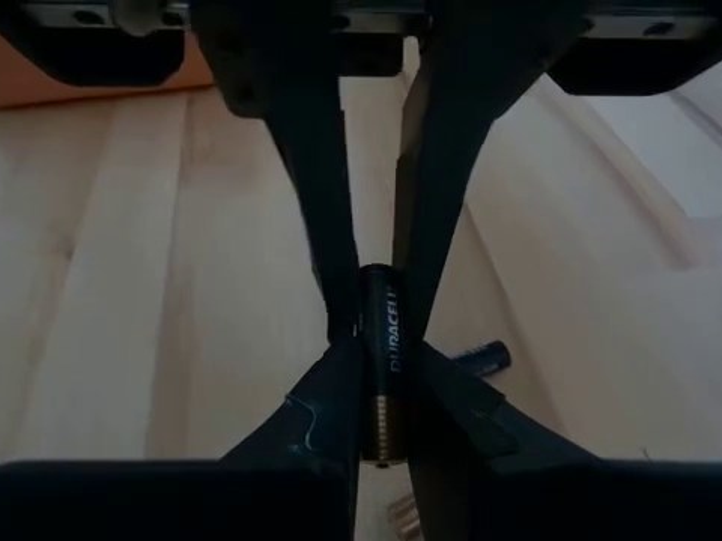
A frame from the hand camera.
Operator: Report the depth value at point (515, 57). Answer in centimeters. Number only.
Robot: 10.2
Operator: Report the depth value at point (439, 326). Answer in centimeters. Number only.
Robot: 18.9
Operator: Report the depth value at point (516, 191). Answer in centimeters. Number only.
Robot: 23.8
